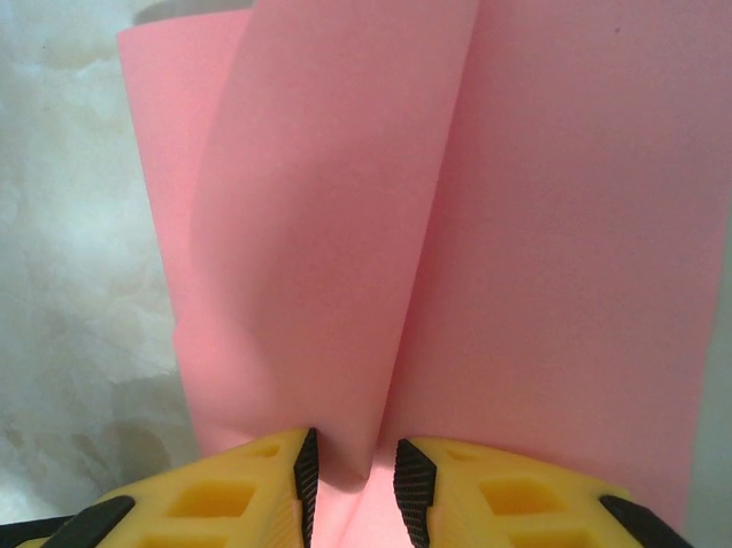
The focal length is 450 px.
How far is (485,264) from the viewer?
0.217 feet

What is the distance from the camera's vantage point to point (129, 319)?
102 mm

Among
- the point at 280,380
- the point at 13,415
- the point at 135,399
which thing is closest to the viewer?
the point at 280,380

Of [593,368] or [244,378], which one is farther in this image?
[244,378]

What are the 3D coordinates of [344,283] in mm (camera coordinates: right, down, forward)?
(-4, 2, 76)

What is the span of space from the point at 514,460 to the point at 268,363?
0.155 ft

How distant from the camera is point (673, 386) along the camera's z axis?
6.3 centimetres

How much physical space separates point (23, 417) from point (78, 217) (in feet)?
0.246

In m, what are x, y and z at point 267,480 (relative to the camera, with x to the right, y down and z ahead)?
(-0.015, 0.032, 0.068)

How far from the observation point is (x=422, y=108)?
0.064m

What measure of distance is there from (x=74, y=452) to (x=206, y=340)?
7.2cm

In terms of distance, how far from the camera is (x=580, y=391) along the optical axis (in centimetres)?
6.7

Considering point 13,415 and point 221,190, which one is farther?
point 13,415

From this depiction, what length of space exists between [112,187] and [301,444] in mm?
64

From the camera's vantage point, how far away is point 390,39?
2.46 inches

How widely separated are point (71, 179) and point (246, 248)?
0.153 ft

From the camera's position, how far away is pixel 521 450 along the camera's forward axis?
73 mm

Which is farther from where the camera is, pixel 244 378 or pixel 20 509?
pixel 20 509

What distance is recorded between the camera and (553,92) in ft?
0.187

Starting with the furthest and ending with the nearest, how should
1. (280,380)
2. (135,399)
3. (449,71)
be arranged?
(135,399) → (280,380) → (449,71)

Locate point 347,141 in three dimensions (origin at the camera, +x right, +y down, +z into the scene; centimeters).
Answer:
(-0.3, -2.0, 6.9)

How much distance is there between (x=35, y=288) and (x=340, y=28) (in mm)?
100

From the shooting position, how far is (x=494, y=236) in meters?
0.065
